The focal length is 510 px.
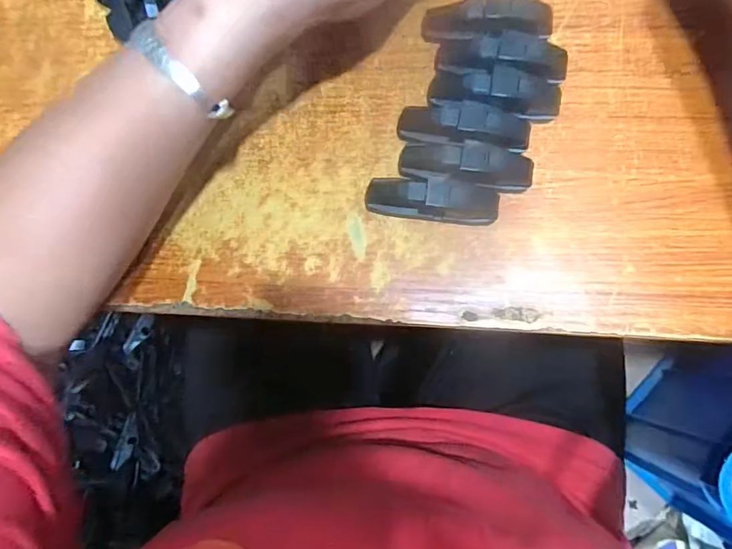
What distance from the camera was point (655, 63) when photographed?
0.990 ft

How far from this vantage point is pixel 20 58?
336 mm

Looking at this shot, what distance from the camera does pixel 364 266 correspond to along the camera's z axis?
29.9 cm

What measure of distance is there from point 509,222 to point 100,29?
294mm

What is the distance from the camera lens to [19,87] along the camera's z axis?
336mm

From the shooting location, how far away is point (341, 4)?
0.767 feet

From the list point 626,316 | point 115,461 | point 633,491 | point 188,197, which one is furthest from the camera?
point 633,491

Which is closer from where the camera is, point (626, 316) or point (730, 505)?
point (626, 316)

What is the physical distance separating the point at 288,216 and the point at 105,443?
0.521m

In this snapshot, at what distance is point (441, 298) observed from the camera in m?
0.295

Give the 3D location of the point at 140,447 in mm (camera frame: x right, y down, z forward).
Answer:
(-294, 226, 664)

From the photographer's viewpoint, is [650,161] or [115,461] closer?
[650,161]

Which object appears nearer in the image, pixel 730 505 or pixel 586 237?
pixel 586 237

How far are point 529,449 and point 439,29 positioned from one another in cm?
33.5

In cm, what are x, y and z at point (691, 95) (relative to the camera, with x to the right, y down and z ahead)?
(19.2, -10.5, 29.9)

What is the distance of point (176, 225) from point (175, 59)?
0.385 ft

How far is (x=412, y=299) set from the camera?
295mm

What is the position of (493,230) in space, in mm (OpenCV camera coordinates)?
(75, -26, 297)

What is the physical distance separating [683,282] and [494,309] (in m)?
0.105

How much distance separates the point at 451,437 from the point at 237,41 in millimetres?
353

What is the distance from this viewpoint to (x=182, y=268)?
12.06 inches

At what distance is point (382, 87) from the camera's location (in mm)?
314

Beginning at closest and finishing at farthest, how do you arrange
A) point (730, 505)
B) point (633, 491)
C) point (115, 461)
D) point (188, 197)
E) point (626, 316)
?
point (626, 316) → point (188, 197) → point (730, 505) → point (115, 461) → point (633, 491)
